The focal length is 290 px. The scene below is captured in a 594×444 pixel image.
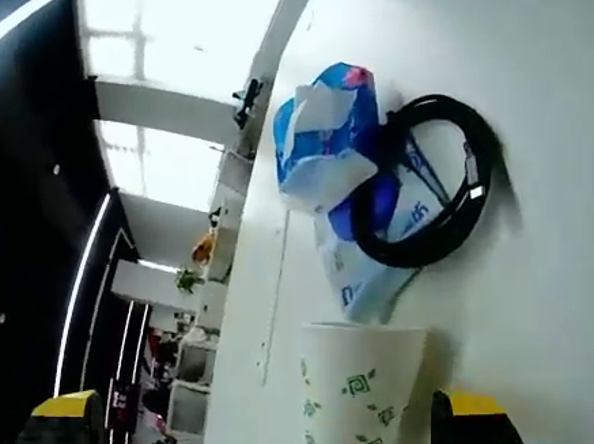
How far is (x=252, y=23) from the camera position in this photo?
81.87 inches

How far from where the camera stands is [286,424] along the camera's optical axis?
0.872 ft

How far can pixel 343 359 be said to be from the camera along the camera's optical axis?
0.397ft

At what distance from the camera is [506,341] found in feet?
0.32

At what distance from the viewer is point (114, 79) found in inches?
101.91

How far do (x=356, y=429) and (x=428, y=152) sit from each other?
0.609 feet

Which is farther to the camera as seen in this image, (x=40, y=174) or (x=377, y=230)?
(x=40, y=174)

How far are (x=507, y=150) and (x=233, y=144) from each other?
142.02 inches

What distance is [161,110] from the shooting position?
3.04 metres

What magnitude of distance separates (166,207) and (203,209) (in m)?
0.68

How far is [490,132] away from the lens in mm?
140

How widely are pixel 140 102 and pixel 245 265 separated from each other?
10.378 feet

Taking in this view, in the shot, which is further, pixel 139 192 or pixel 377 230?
pixel 139 192

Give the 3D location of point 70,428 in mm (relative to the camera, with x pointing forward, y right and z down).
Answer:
(50, -70, 62)

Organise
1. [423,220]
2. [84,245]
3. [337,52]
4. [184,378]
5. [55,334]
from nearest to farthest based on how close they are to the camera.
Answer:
1. [423,220]
2. [337,52]
3. [184,378]
4. [55,334]
5. [84,245]

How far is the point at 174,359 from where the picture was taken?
2.55 meters

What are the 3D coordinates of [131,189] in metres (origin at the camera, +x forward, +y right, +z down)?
(4.620, -3.004, -0.686)

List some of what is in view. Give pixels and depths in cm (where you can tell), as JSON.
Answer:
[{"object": "white table", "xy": [578, 326]}, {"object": "black cable coil", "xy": [431, 183]}, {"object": "white paper cup", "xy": [359, 397], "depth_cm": 11.3}, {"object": "blue tissue pack", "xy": [340, 177], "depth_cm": 22.4}]
